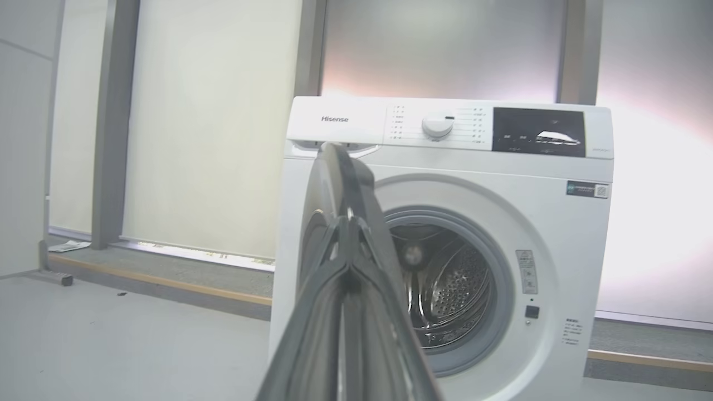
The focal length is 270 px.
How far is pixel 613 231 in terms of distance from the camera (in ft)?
4.054

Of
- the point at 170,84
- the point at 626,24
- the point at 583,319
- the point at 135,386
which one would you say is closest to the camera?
the point at 583,319

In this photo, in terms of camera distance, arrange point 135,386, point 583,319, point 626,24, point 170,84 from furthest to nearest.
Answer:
point 170,84 > point 626,24 > point 135,386 > point 583,319

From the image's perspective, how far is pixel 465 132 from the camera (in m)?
0.488

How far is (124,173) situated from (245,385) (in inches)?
61.53

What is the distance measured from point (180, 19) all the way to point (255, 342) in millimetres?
1774

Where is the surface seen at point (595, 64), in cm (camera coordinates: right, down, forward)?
(102.7, -55.5, 110.1)

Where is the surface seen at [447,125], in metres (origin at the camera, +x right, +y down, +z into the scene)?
(0.170, -0.125, 0.488)

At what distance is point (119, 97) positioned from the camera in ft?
5.260

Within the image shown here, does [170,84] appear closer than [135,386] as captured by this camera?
No

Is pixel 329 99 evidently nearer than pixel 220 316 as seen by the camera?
Yes

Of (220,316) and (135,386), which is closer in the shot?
(135,386)

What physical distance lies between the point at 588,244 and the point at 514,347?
0.222 m

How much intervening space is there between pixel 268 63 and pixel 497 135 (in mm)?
1342

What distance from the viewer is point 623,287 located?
125.0 centimetres

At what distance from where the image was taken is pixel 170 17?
1.556m

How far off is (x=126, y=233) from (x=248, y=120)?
1.128m

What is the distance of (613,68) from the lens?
1192 millimetres

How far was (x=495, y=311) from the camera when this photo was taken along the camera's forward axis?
49.4cm

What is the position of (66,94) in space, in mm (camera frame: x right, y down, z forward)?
(-1805, -648, 1671)

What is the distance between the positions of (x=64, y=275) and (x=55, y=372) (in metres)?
0.822

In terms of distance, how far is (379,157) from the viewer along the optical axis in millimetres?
515

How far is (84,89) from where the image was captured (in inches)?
64.52
